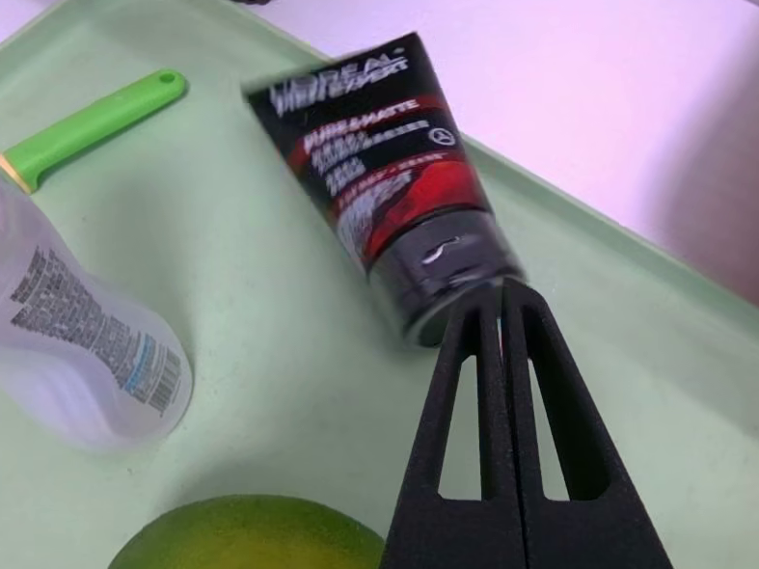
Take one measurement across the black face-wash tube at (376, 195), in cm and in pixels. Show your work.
Actual span ~ 5.2 cm
Edges: (331, 224), (461, 143)
Span in the image = sqrt((461 - 331)**2 + (224 - 143)**2) = 153 px
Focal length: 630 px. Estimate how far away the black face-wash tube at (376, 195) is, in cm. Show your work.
Depth = focal length * actual span / span in the image = 630 * 5.2 / 153 = 21.4 cm
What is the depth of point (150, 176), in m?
0.256
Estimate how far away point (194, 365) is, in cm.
22.6
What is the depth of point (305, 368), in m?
0.227
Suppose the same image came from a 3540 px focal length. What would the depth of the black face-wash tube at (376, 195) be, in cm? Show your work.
Depth = focal length * actual span / span in the image = 3540 * 5.2 / 153 = 120.3 cm
